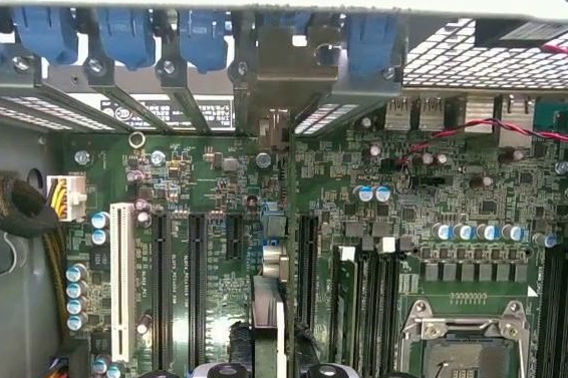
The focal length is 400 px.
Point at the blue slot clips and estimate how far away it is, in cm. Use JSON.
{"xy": [202, 34], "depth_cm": 9.6}
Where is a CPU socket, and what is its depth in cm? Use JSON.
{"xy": [468, 354], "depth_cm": 22.8}
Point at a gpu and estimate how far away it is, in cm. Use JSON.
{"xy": [267, 345], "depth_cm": 13.1}
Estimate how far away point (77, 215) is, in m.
0.208
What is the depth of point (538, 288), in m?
0.228
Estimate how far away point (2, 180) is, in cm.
16.1
